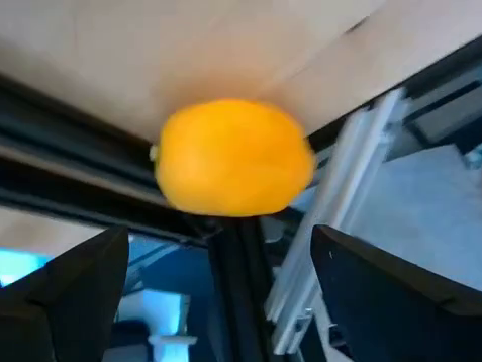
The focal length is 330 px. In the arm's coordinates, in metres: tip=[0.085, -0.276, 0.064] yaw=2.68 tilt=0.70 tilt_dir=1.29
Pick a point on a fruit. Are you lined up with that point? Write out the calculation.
Fruit: at (233, 157)
Where the gripper would land, going straight down: (189, 74)
Gap right in the image ≈ 0.013 m
Gap up in the image ≈ -0.013 m
Image right, in the arm's axes = (cos(yaw), sin(yaw)) = (cos(2.68), sin(2.68)) = (-0.895, 0.445)
Image up, in the arm's axes = (-sin(yaw), cos(yaw)) = (-0.445, -0.895)
Move = gap right × image right + gap up × image up = 0.013 × (-0.895, 0.445) + (-0.013) × (-0.445, -0.895) = (-0.006, 0.017) m
Goal = tip + move = (0.085, -0.276) + (-0.006, 0.017) = (0.079, -0.259) m
Length of the move = √((-0.006)² + 0.017²) = 0.018 m
Lined up (within 0.02 m)? 0.018 < 0.02, so yes
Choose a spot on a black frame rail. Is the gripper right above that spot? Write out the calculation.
Black frame rail: at (20, 131)
Where the gripper would land, going straight down: (189, 74)
Gap right in the image ≈ -0.079 m
Gap up in the image ≈ -0.008 m
Image right, in the arm's axes = (cos(yaw), sin(yaw)) = (cos(2.68), sin(2.68)) = (-0.895, 0.445)
Image up, in the arm's axes = (-sin(yaw), cos(yaw)) = (-0.445, -0.895)
Move = gap right × image right + gap up × image up = -0.079 × (-0.895, 0.445) + (-0.008) × (-0.445, -0.895) = (0.074, -0.028) m
Goal = tip + move = (0.085, -0.276) + (0.074, -0.028) = (0.159, -0.304) m
Length of the move = √(0.074² + (-0.028)²) = 0.079 m
Lined up (within 0.02 m)? 0.079 ≥ 0.02, so no
